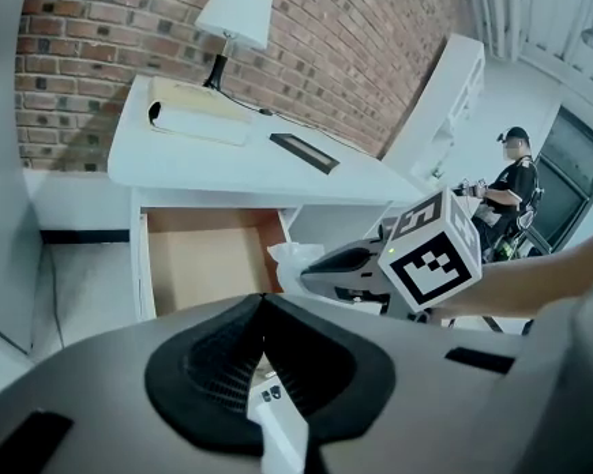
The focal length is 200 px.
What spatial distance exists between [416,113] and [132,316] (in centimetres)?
215.2

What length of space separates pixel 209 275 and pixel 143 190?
9.56 inches

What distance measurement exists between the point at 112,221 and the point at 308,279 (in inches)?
35.34

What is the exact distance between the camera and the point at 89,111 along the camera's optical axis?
0.367 m

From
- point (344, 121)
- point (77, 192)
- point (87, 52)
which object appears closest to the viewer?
point (87, 52)

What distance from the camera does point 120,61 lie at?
328 millimetres

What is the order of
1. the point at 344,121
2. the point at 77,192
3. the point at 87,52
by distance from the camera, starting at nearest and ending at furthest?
1. the point at 87,52
2. the point at 77,192
3. the point at 344,121

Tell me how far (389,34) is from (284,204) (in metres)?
1.244

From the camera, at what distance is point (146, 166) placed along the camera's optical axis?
6.21 inches

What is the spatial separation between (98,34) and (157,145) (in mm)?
573

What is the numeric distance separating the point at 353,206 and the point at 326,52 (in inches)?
28.03

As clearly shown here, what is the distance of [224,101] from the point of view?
31.3 centimetres

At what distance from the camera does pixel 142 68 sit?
0.385 metres

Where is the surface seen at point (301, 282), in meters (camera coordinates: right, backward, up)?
(0.008, -0.274, -0.060)

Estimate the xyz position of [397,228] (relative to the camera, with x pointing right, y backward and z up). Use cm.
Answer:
(9.0, -18.2, 0.6)

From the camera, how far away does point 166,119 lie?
20.6 cm

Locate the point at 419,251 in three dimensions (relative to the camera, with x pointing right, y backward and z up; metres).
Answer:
(0.093, -0.152, -0.013)

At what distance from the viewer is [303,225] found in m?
1.119

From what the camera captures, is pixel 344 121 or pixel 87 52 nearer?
pixel 87 52

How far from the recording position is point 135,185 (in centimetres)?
14.9

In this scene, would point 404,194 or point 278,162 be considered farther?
point 404,194

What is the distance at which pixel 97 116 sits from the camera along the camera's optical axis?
0.397 m

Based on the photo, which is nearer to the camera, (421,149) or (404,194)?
(404,194)
